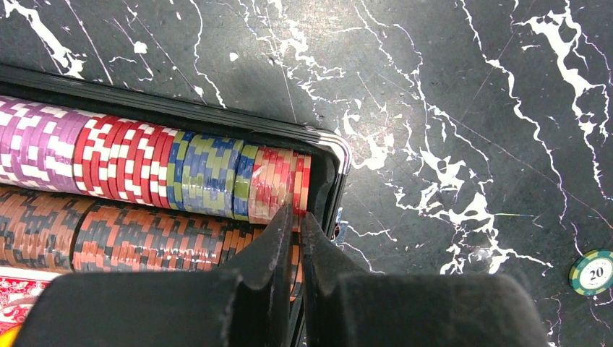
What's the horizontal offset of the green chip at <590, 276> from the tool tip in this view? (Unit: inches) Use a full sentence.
I need to move sideways to line up with the green chip at <590, 276>, and the move is 9 in to the right.

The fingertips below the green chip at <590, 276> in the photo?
No.

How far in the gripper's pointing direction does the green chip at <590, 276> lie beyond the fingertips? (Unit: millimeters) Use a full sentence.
Along where the gripper points, the separation between its tips and the green chip at <590, 276> is 12 mm.

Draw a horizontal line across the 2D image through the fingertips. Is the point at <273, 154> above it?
Yes.

